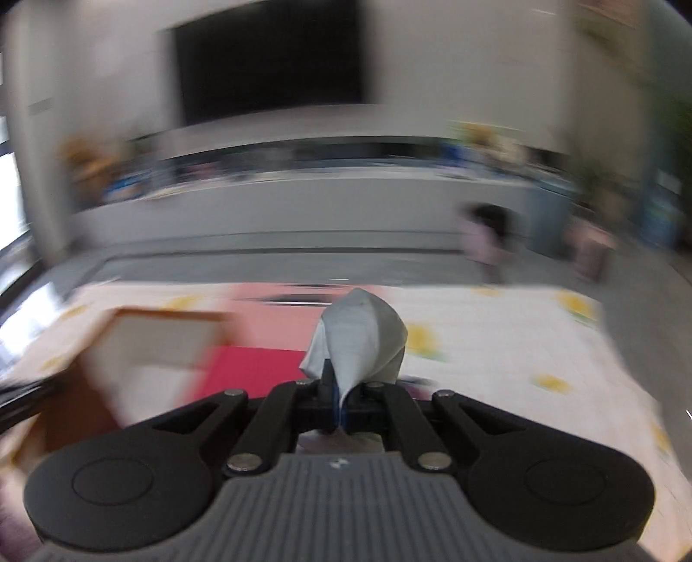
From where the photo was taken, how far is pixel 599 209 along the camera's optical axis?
1624 mm

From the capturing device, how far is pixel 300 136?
5.438 ft

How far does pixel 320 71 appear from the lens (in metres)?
1.356

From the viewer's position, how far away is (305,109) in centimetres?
155.5

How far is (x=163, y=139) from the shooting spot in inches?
66.25

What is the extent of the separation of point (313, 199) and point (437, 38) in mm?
1117

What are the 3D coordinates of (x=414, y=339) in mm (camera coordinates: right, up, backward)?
(108, -72, -477)

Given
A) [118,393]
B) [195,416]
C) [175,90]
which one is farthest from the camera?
[175,90]

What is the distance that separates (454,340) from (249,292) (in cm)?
37.3

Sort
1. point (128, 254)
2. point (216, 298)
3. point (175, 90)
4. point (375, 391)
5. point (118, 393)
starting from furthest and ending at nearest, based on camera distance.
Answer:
1. point (128, 254)
2. point (175, 90)
3. point (216, 298)
4. point (118, 393)
5. point (375, 391)

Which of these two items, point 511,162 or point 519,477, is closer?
point 519,477

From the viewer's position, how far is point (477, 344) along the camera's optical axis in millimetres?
457

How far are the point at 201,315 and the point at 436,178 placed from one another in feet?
4.670

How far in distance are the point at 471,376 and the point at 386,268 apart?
3.296ft

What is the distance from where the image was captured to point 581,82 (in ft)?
3.912

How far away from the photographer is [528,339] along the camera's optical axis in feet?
1.483

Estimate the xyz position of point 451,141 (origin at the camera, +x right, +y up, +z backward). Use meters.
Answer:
(0.604, 0.830, -1.575)

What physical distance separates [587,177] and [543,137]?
1.149 feet

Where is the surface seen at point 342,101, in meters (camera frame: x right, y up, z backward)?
(0.001, 0.970, -1.447)

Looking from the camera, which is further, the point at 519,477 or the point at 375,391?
the point at 375,391

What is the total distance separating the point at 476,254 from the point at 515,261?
21.8cm

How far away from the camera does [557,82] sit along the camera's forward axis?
123.9cm

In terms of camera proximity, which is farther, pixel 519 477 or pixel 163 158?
pixel 163 158
